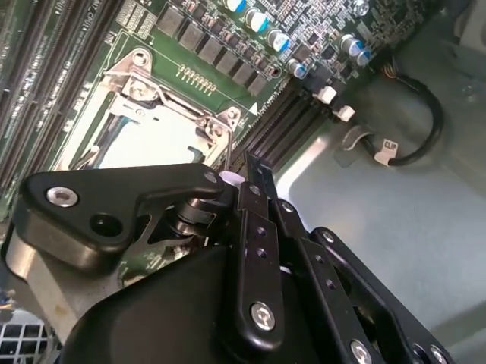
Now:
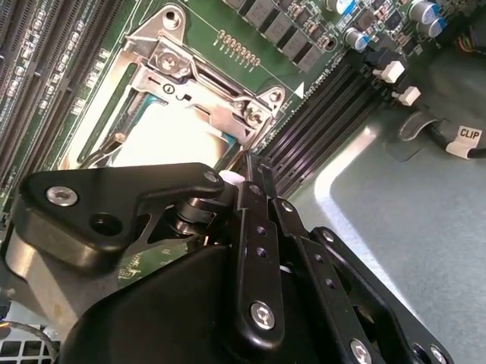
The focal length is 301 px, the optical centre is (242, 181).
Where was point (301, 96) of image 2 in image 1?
[256, 114]
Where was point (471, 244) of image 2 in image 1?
[387, 236]
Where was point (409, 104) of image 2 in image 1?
[346, 120]
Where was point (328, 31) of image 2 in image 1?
[272, 62]
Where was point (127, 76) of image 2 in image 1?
[107, 102]
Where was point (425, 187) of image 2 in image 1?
[359, 190]
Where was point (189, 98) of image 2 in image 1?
[157, 120]
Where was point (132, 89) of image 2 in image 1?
[110, 113]
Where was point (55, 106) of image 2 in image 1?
[49, 126]
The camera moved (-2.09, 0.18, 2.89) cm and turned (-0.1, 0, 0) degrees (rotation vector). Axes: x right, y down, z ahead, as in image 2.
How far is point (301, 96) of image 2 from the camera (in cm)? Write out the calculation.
Same point in image 1: (256, 114)
Lens distortion: small
Corrected for the turn = (256, 114) rotated by (0.1, 0, 0) degrees = (256, 113)
Parallax in x = 256 - 301 = -45 px
Pixels from centre = 256 - 242 = 14 px
Depth = (focal length * move right - pixels from centre * move ahead) / parallax = (301 * (-2.09) - 14 * 2.89) / (-45) = (-629.09 - 40.46) / (-45) = -669.55 / (-45) = 14.9 cm
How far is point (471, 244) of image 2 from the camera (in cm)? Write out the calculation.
Same point in image 1: (387, 236)
Lens distortion: small
Corrected for the turn = (387, 236) rotated by (0.1, 0, 0) degrees = (387, 235)
Parallax in x = 387 - 471 = -84 px
Pixels from centre = 387 - 242 = 145 px
Depth = (focal length * move right - pixels from centre * move ahead) / parallax = (301 * (-2.09) - 145 * 2.89) / (-84) = (-629.09 - 419.05) / (-84) = -1048.14 / (-84) = 12.5 cm
